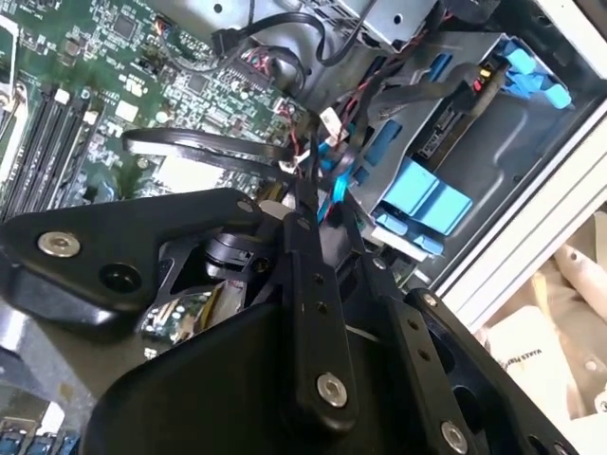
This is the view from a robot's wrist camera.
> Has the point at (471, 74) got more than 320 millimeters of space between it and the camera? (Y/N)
N
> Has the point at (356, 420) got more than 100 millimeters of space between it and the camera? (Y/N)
N
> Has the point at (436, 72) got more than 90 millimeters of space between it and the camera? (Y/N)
Y
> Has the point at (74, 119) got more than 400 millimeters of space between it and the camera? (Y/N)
N
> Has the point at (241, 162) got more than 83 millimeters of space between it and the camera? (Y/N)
Y
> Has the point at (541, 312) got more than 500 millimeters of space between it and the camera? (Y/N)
Y
